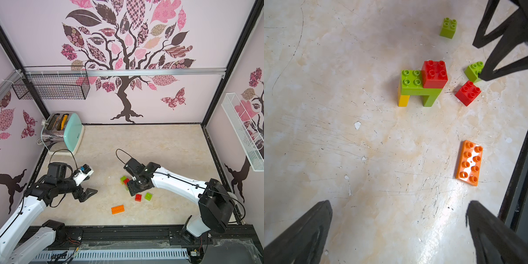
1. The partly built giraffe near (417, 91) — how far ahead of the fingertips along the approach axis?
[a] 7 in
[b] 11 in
a
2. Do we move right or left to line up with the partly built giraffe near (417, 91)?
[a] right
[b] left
a
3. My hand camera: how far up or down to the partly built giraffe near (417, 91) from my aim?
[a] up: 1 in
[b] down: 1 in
a
